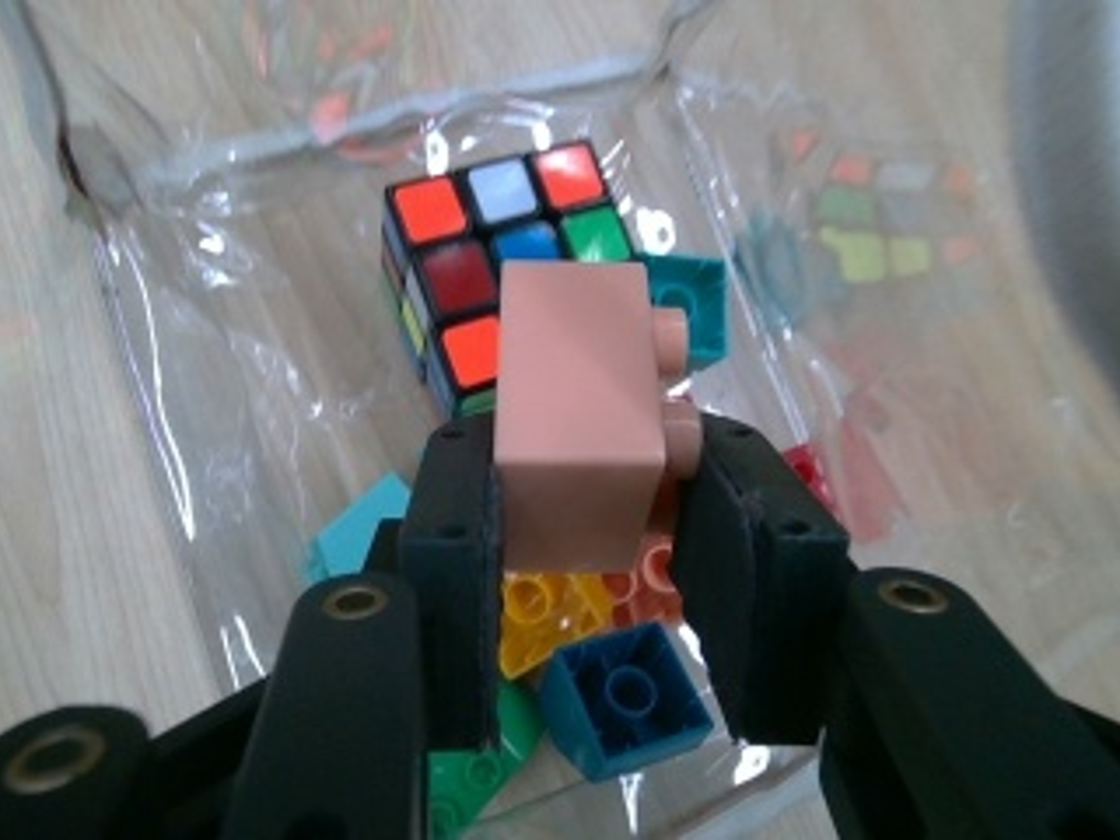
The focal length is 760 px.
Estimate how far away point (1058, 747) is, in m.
0.051
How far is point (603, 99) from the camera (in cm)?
26.4
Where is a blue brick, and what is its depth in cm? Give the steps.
Pixel: (628, 719)
Edge pixels: (551, 726), (686, 676)
Apparent size = √((686 − 551)² + (726 − 676)²) = 144 px
Real size ≈ 3.8 cm
Distance = focal length × real size / apparent size = 760 × 3.8 / 144 = 20.1 cm
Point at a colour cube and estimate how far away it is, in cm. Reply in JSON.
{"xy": [516, 208], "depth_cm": 18.9}
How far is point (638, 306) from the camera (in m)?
0.096
